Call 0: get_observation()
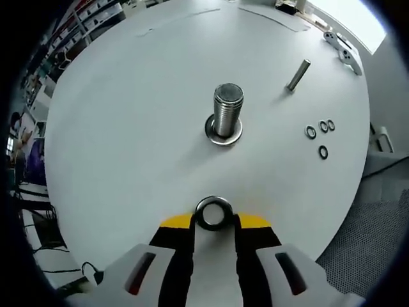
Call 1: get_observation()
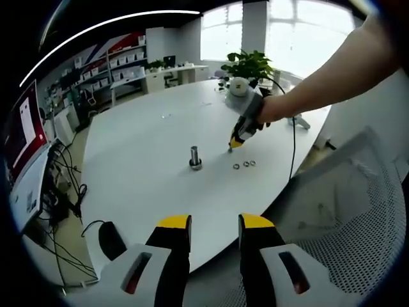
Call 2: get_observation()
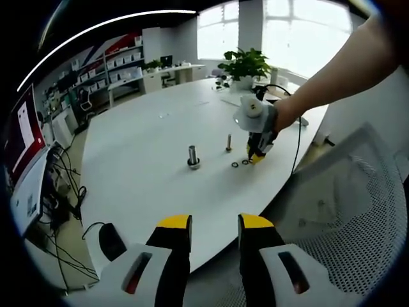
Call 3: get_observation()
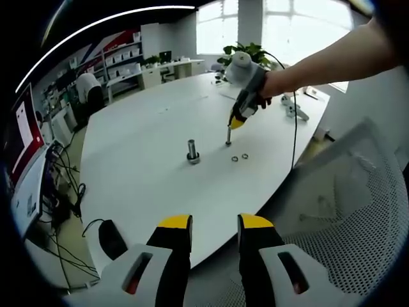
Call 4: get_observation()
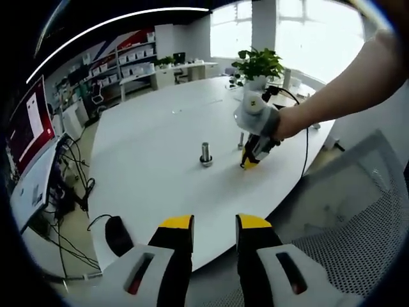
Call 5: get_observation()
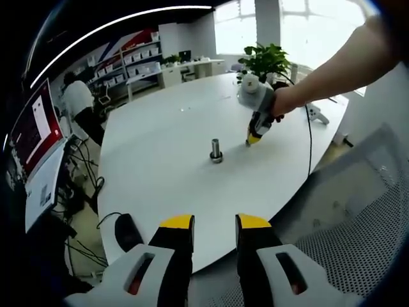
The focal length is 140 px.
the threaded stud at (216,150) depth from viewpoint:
0.352 m.
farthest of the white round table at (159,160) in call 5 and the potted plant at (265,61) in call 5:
The potted plant.
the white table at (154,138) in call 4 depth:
0.479 m.
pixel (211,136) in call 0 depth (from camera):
0.131 m.
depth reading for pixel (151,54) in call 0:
0.183 m.
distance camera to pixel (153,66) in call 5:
2.476 m.
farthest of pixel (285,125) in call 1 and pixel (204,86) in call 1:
Pixel (204,86) in call 1.
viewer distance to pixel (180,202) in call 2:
0.296 m.
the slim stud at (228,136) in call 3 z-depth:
0.403 m.
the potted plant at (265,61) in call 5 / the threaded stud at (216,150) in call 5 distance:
0.860 m.
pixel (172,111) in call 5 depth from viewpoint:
0.650 m.
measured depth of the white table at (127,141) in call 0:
0.143 m.
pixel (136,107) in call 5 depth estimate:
0.784 m.
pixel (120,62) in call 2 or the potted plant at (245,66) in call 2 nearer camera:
The potted plant at (245,66) in call 2.
